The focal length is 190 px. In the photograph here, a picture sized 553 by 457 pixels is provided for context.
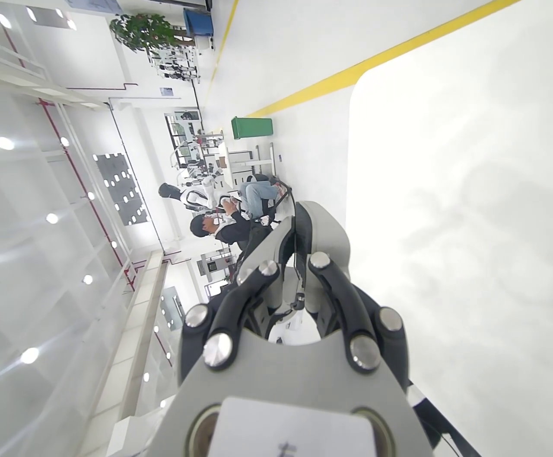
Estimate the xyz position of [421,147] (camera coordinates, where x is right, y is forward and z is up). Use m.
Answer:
(0.190, 0.284, 0.098)

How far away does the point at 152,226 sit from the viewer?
6.708 metres

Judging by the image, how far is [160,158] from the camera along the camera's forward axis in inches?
248.20

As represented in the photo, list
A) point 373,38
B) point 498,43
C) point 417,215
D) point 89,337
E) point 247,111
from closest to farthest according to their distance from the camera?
point 498,43, point 417,215, point 373,38, point 247,111, point 89,337

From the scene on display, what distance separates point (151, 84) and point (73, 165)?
3.126 m

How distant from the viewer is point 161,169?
6.383 m

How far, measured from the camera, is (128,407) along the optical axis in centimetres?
428.9

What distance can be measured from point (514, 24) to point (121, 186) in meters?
8.294

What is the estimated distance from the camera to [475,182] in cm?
23.8

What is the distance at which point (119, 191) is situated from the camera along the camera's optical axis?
6.171 metres

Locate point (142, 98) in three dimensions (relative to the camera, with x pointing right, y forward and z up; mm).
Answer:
(-4515, 5770, 3459)

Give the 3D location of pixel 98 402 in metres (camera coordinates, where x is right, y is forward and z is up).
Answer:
(-4.328, 4.228, -4.188)

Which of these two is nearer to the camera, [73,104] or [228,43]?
[228,43]

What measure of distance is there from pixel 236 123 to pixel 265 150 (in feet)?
2.075

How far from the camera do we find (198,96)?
6.281 meters

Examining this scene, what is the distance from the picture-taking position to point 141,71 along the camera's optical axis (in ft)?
17.850

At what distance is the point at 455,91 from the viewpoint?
0.235m

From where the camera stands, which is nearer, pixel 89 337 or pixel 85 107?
pixel 89 337

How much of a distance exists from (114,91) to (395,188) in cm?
807.9

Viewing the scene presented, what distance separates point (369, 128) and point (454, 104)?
13.6 centimetres

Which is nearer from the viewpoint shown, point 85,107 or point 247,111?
point 247,111

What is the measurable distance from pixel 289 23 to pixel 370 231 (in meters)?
2.089

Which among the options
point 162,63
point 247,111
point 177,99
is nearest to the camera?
point 247,111
